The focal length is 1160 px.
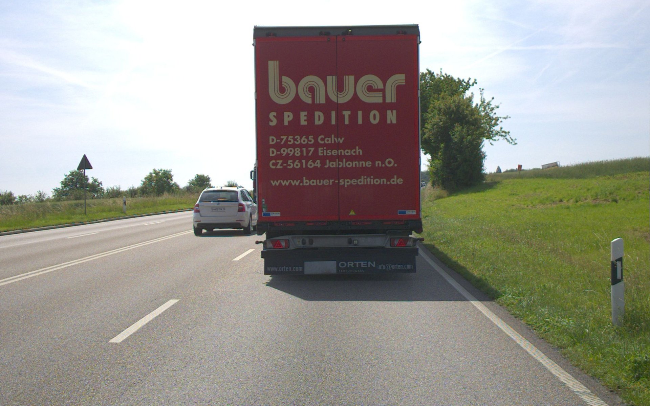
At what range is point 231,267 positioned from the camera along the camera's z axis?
69.0 ft

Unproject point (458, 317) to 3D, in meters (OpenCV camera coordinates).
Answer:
(1.55, 1.34, 13.22)

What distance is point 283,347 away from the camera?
10.8 metres

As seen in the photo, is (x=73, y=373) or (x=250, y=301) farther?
(x=250, y=301)

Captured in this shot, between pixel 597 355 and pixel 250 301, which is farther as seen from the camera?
pixel 250 301

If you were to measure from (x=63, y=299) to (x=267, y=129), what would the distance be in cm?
405

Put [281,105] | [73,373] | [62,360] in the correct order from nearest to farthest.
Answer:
[73,373], [62,360], [281,105]

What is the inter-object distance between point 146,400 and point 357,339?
3.39 m

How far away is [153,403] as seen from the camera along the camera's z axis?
8221 mm

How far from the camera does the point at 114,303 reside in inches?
584

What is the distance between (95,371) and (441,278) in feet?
32.0

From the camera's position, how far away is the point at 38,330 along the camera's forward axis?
12.2 m

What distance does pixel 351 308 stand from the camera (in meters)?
14.3

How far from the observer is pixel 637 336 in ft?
36.7

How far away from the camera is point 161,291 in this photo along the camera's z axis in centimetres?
1656

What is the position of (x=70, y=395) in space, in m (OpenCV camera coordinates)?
(-1.82, 1.41, 8.40)

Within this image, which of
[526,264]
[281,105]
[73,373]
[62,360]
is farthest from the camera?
[526,264]

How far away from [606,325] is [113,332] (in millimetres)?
5066

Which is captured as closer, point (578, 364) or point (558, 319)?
point (578, 364)

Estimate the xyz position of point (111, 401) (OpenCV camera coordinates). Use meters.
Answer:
(-1.48, 1.42, 8.15)

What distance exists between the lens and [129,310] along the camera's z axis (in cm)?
1404

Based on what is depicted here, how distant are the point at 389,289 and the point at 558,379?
7631 millimetres

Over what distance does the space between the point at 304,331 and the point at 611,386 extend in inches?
155
